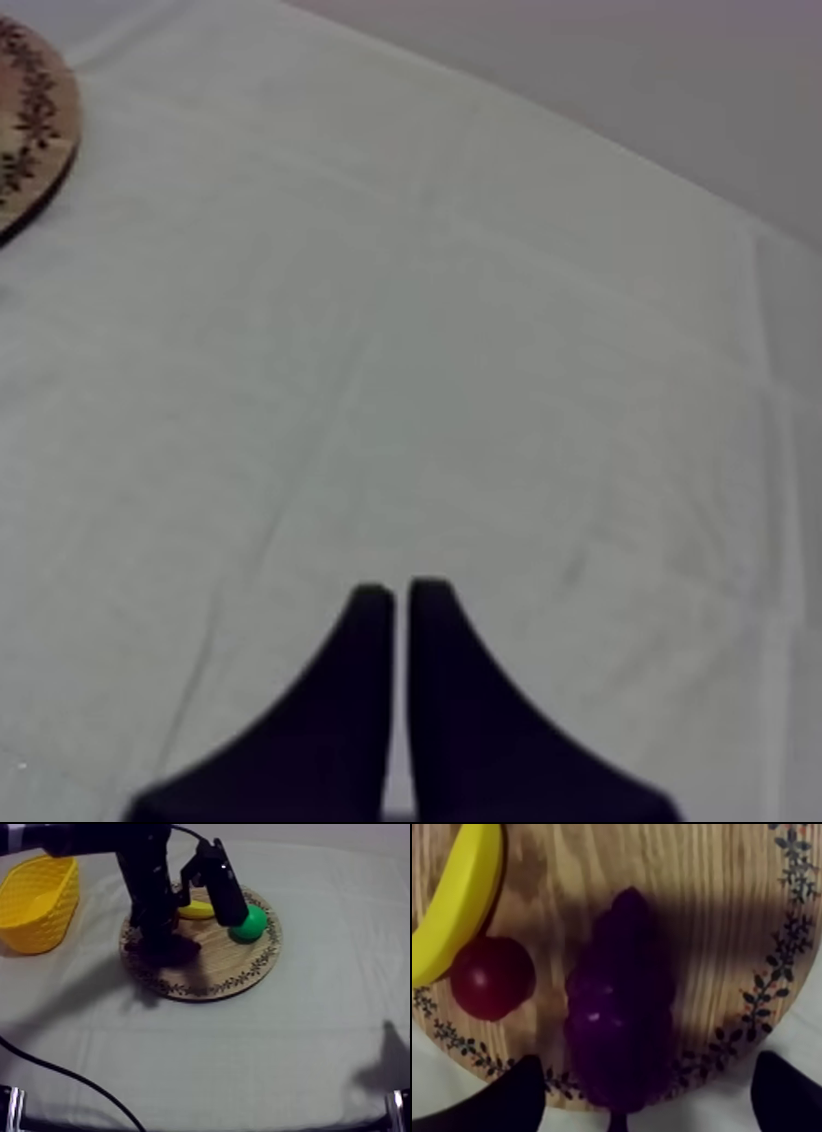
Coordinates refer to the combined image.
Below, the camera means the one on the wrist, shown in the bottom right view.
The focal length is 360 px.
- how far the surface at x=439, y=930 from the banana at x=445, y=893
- 2.3 centimeters
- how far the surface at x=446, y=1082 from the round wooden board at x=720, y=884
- 27.4 centimeters
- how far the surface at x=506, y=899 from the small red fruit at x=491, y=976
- 5.8 centimeters
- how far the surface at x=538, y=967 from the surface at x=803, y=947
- 16.4 centimeters
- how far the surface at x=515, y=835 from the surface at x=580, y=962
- 9.6 centimeters
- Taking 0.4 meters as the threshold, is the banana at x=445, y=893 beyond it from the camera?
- no
